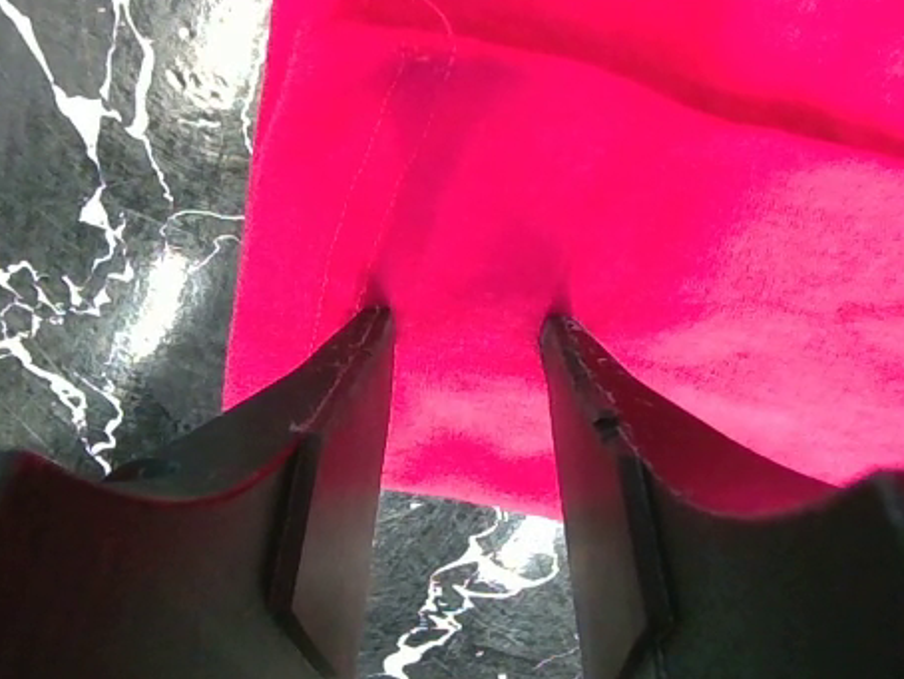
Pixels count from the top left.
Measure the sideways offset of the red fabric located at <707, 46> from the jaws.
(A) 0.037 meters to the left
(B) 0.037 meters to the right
B
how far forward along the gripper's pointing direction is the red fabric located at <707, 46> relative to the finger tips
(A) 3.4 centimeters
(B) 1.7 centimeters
B
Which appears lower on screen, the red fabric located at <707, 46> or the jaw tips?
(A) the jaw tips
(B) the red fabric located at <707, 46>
A
